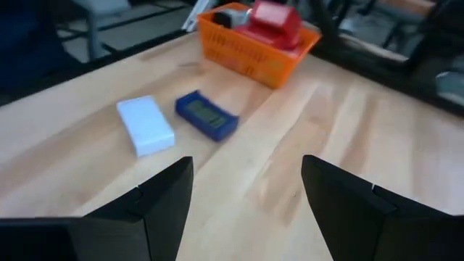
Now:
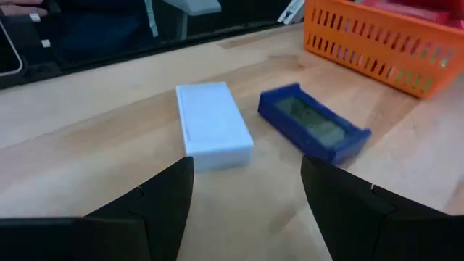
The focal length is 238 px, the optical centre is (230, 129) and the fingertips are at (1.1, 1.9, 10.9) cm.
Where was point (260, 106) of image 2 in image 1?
[176, 108]
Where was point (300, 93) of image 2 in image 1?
[199, 98]
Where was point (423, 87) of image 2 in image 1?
[273, 82]
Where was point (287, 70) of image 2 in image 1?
[192, 76]
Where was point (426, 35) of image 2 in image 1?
[269, 53]
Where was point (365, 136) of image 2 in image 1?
[236, 119]
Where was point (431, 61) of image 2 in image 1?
[274, 68]
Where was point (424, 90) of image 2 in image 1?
[274, 84]
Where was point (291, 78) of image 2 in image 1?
[195, 82]
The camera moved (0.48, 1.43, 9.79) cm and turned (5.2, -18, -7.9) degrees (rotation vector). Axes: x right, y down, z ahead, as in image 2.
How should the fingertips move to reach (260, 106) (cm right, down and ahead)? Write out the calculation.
Same point in image 1: (176, 108)
Lens distortion: small
Corrected for the turn = (176, 108) rotated by (-5.2, 18, 7.9) degrees = (253, 128)
Disparity in y = 128 − 106 = 22 px
Pixels from centre = 128 − 129 = -1 px
Depth = (focal length × move down − pixels from centre × move ahead) ÷ disparity = (238 × 1.43 − (-1) × 9.79) ÷ 22 = (340.34 − (-9.79)) ÷ 22 = 350.13 ÷ 22 = 15.9 cm
Right of the camera = (x − centre x) × depth ÷ focal length = (260 − 230) × 15.9 ÷ 238 = 2.0 cm
Down from the camera = (y − centre y) × depth ÷ focal length = (106 − 129) × 15.9 ÷ 238 = -1.5 cm
Offset = (right, down, depth) − fingertips = (2.0, -1.5, 15.9) − (1.1, 1.9, 10.9) = (0.9, -3.4, 5.0) cm
Between the fingers? no
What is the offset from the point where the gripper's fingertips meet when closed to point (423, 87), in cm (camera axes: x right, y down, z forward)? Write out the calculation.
Same point in image 1: (273, 82)
Lens distortion: small
Corrected for the turn = (273, 82) rotated by (-5.2, 18, 7.9) degrees = (362, 112)
Disparity in x = 362 − 423 = -61 px
Pixels from centre = 362 − 230 = 132 px
Depth = (focal length × move right − pixels from centre × move ahead) ÷ disparity = (238 × 0.48 − 132 × 9.79) ÷ (-61) = (114.24 − 1292.28) ÷ (-61) = -1178.04 ÷ (-61) = 19.3 cm
Right of the camera ≈ 15.8 cm
Down from the camera ≈ -3.5 cm
Offset = (right, down, depth) − fingertips = (15.8, -3.5, 19.3) − (1.1, 1.9, 10.9) = (14.7, -5.4, 8.4) cm
Between the fingers? no
